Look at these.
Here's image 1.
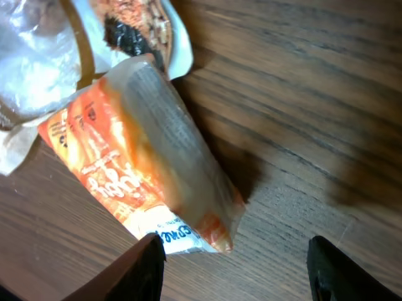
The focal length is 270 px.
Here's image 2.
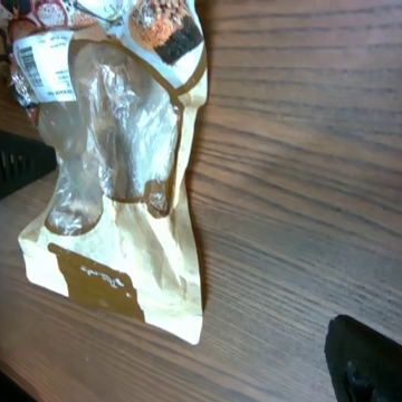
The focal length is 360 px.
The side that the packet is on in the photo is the left.
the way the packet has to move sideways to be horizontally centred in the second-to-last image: right.
